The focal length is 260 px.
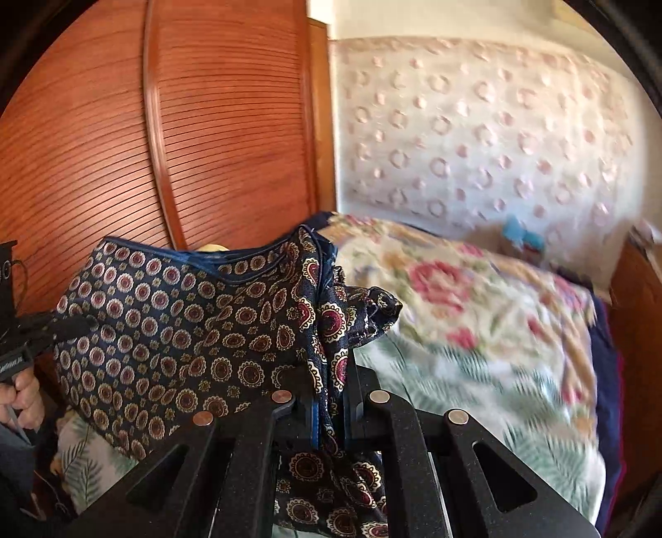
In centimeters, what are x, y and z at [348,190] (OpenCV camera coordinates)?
(18.7, -85.2, 212.7)

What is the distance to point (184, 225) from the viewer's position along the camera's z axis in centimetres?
84.7

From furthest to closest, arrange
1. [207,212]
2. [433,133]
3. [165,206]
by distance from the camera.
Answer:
[433,133], [207,212], [165,206]

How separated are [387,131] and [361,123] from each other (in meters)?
0.235

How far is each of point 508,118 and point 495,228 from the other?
0.801 metres

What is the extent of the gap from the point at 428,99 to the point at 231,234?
5.223 ft

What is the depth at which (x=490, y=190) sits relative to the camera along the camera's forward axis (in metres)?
1.435

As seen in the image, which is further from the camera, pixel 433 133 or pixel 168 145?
pixel 433 133

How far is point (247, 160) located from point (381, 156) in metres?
1.214

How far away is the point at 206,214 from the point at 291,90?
0.769m

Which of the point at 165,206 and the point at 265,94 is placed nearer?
the point at 165,206

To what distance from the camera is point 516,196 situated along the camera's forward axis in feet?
4.374

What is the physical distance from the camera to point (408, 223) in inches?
75.72

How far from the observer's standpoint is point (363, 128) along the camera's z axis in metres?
1.770

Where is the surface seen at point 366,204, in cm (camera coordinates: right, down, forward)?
(33.6, -71.0, 208.1)

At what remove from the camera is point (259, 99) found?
91.1cm

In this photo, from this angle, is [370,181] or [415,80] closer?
[415,80]

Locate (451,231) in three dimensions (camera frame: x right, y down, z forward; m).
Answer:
(0.923, -0.436, 1.747)

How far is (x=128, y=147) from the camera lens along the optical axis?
560 millimetres

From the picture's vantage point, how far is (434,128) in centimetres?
145.9

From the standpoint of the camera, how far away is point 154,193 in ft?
2.332

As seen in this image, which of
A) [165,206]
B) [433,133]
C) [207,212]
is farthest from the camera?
[433,133]

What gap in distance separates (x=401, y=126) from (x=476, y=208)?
0.807m
